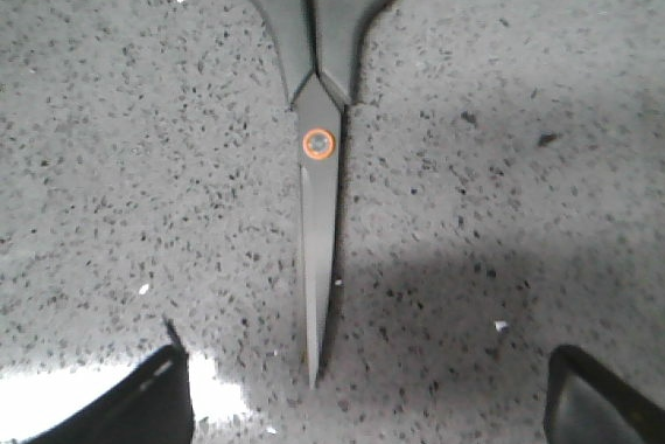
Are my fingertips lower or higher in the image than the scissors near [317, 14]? In the image, the fingertips appear lower than the scissors near [317, 14].
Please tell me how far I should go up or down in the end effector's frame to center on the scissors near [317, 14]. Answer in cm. Move 7.1 centimeters up.
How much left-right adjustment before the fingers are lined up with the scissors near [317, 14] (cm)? Looks like 2.0 centimeters left.
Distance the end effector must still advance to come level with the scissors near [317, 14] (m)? Approximately 0.114 meters.
